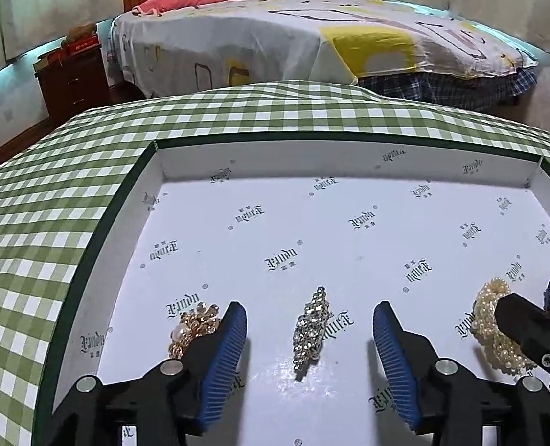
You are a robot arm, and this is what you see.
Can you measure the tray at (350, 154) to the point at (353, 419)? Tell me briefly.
About 17.1 cm, straight-line.
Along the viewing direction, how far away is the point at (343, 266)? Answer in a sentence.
The camera is 16.3 cm from the point at (343, 266).
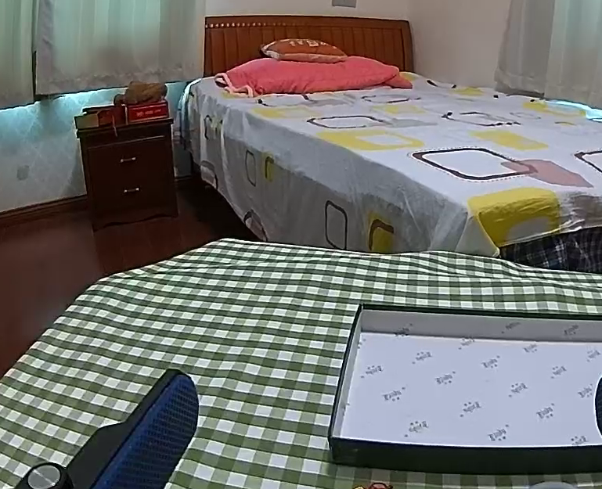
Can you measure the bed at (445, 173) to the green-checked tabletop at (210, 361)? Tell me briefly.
About 60.8 cm, straight-line.
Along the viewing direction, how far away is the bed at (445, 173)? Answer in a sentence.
The camera is 90.8 cm from the bed at (445, 173).
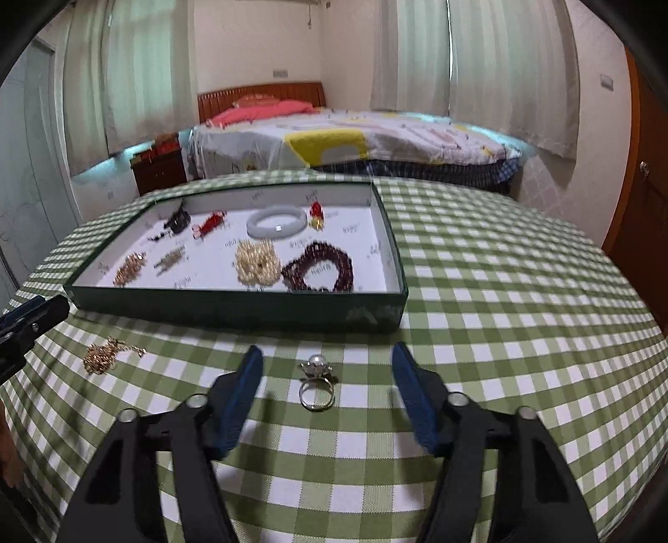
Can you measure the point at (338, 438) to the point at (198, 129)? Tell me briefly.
About 237.2 cm, straight-line.
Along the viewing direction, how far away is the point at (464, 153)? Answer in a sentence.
The camera is 83.6 cm from the point at (464, 153).
